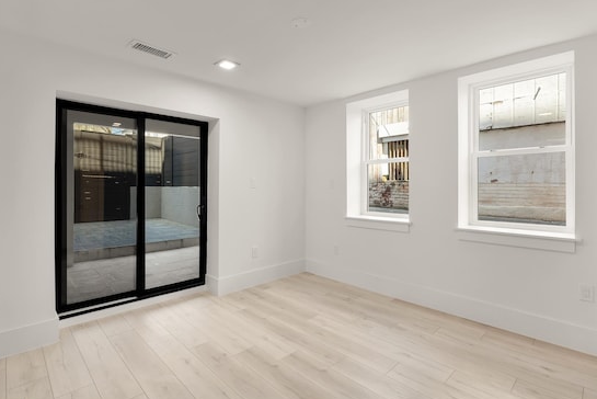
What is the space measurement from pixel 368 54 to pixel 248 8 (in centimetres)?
121

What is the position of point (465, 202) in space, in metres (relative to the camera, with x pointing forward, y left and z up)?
(3.29, -1.68, -0.03)

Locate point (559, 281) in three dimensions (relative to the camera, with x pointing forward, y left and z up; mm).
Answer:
(2658, -2115, -660)

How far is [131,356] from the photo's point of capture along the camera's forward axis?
8.09ft

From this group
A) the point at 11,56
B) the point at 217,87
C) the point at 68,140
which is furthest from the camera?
the point at 217,87

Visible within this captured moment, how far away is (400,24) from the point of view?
2.33 m

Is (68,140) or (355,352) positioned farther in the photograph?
(68,140)

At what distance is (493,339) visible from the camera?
2749 millimetres

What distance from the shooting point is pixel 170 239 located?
3846mm

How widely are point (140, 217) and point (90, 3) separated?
202cm

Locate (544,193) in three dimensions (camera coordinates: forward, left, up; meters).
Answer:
(2.93, -2.22, 0.06)

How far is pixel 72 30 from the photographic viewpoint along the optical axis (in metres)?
2.42

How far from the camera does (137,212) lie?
3.44 meters

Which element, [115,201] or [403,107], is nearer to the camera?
[115,201]

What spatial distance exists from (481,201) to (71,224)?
3972mm

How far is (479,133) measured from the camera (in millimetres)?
3300

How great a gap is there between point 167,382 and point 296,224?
2802mm

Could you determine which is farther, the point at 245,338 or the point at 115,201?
the point at 115,201

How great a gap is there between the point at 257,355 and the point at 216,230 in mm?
1705

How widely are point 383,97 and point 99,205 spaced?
335 centimetres

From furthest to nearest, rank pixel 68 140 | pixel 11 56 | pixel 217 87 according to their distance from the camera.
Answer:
pixel 217 87 → pixel 68 140 → pixel 11 56

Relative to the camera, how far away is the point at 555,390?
2069mm

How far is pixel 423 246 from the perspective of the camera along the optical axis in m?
3.50
